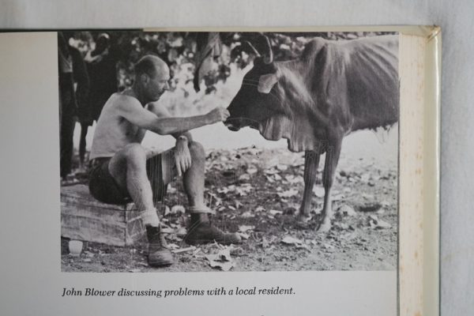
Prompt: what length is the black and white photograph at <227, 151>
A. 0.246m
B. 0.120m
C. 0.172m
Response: B.

